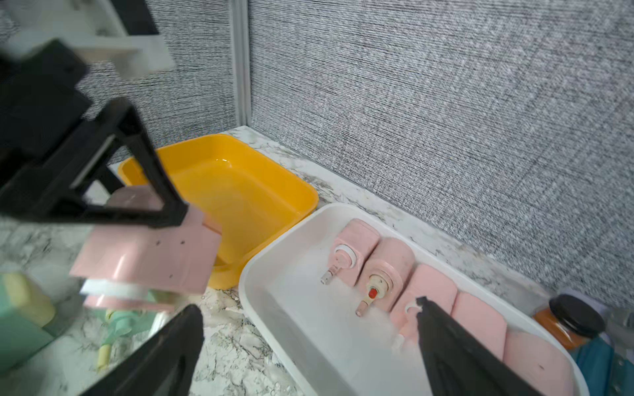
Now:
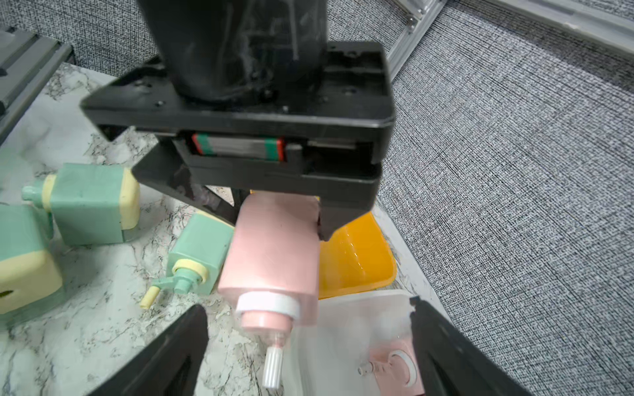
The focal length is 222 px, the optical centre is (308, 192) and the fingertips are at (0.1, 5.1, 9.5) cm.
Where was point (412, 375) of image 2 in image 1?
[352, 255]
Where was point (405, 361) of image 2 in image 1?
[344, 250]
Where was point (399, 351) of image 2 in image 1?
[339, 246]
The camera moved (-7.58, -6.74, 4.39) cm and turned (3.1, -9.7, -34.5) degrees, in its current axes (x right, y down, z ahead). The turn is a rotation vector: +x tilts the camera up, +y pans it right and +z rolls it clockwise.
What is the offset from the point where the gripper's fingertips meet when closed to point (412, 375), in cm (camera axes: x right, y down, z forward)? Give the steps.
Same point in image 1: (352, 255)
Lens distortion: small, but non-square pixels can throw off triangulation
Estimated depth ≈ 26.7 cm
Right of the camera ≈ 12.5 cm
Down from the camera ≈ 20.6 cm
From the fingertips = (right, down, depth) - fingertips = (12.5, 20.6, 26.7) - (0.1, 5.1, 9.5) = (12.4, 15.5, 17.2) cm
If I closed now, would that point be between the fingertips? no
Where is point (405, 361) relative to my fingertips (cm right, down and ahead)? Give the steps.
Same point in image 1: (344, 250)
Lens distortion: small, but non-square pixels can throw off triangulation
Estimated depth ≈ 27.4 cm
Right of the camera ≈ 12.0 cm
Down from the camera ≈ 19.5 cm
From the fingertips = (right, down, depth) - fingertips = (12.0, 19.5, 27.4) - (0.1, 5.1, 9.5) = (11.9, 14.4, 17.9) cm
If I closed now, would that point be between the fingertips? no
